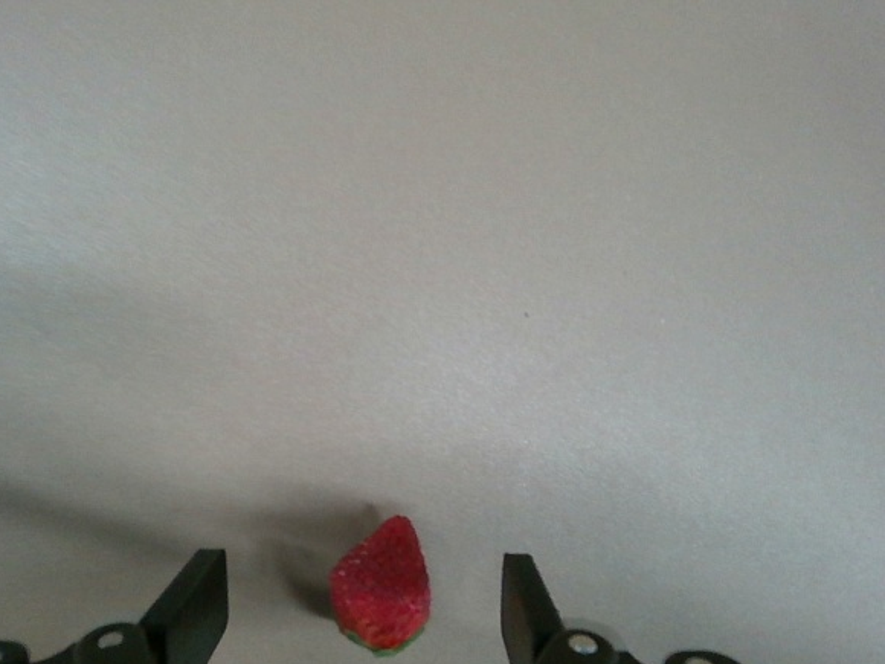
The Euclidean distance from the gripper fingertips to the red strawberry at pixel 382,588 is 7 millimetres.
